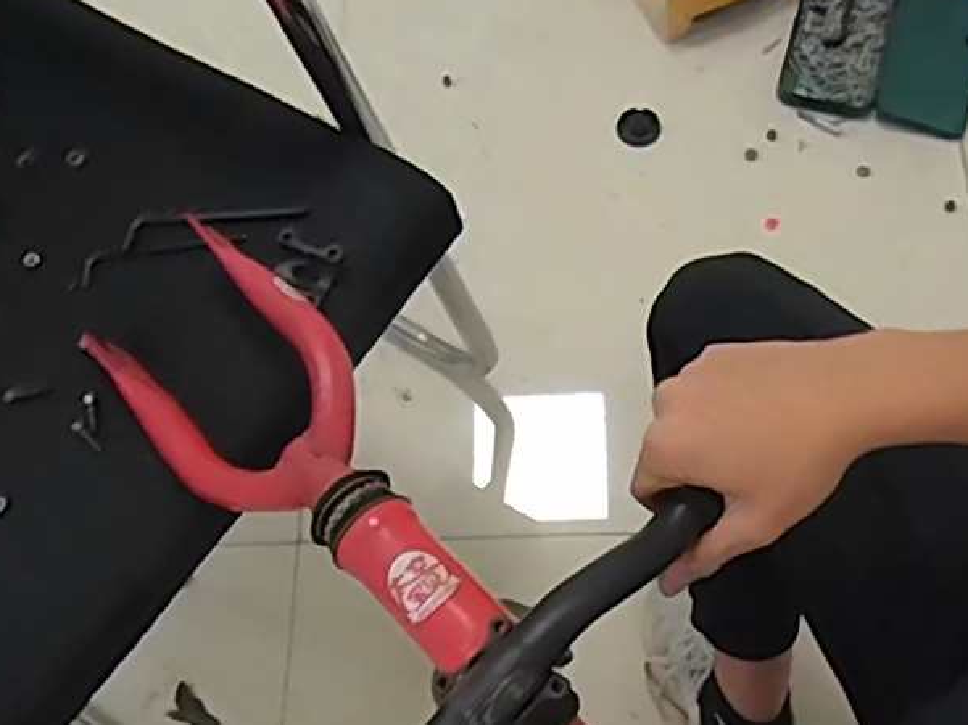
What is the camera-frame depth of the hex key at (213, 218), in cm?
62.9
